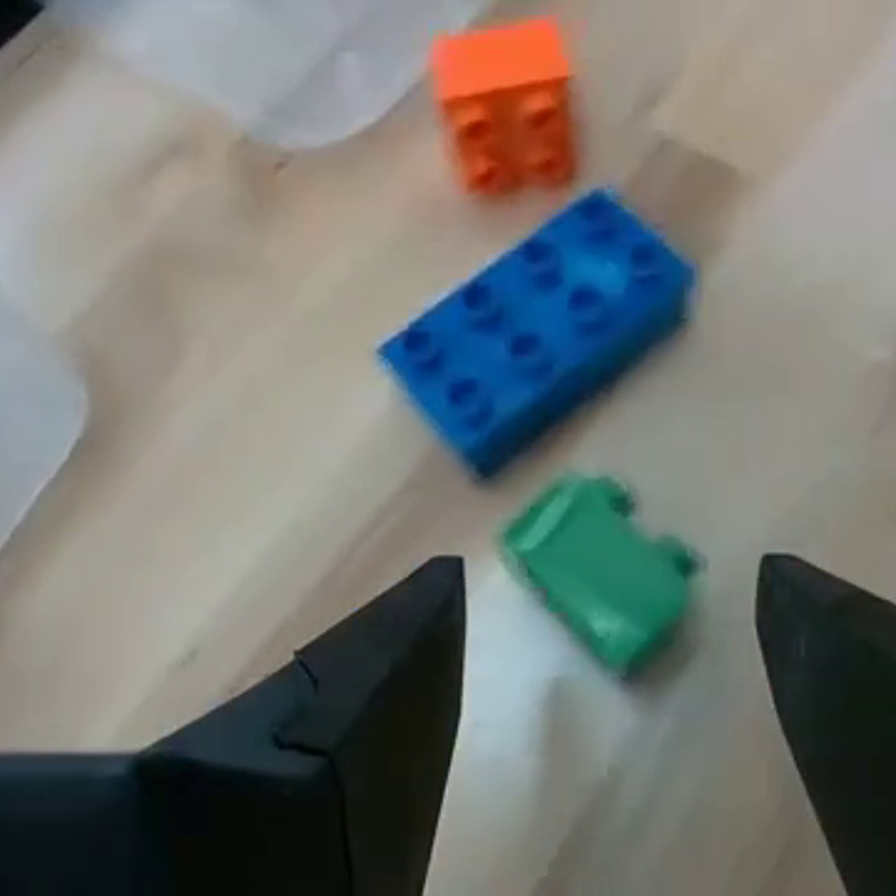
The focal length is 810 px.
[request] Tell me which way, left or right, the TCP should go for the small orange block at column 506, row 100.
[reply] left
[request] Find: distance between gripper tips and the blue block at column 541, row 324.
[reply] 0.080 meters
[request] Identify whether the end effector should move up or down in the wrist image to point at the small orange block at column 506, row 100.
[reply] up
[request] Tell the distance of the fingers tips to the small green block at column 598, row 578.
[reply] 0.031 meters
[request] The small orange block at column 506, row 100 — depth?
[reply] 0.185 meters
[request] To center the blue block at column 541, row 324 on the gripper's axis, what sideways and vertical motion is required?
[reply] 0.009 meters left, then 0.023 meters up
